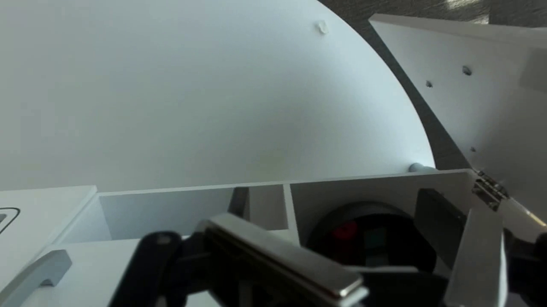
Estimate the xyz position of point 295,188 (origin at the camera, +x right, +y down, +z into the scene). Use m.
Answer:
(0.027, 0.043, 0.411)

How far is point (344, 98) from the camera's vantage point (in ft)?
1.449

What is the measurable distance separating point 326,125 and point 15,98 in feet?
1.388

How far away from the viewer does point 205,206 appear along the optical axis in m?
0.417

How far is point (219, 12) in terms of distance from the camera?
38.8 centimetres

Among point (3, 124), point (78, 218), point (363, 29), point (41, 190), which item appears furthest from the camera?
point (363, 29)

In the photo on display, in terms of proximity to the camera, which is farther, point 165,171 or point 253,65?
point 165,171

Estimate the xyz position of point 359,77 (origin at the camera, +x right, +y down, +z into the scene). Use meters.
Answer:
(0.116, -0.107, 0.430)

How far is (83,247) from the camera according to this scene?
0.998ft

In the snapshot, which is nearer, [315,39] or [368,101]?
[315,39]

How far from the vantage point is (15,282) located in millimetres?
234

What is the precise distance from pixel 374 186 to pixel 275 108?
172 millimetres

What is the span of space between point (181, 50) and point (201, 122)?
3.92 inches

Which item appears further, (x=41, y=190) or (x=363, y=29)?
(x=363, y=29)

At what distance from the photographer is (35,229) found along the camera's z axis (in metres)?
0.320

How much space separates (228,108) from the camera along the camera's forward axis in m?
0.439

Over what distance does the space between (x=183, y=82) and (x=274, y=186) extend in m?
0.186

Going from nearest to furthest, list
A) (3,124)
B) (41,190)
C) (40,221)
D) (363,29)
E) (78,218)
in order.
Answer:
(40,221)
(78,218)
(41,190)
(3,124)
(363,29)

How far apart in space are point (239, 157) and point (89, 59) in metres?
0.233

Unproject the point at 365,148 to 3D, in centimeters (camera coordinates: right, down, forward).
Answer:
(13.8, -1.1, 47.7)

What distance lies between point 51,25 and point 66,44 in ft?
0.081

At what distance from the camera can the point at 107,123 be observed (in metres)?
0.438

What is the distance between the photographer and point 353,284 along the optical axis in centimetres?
7.3
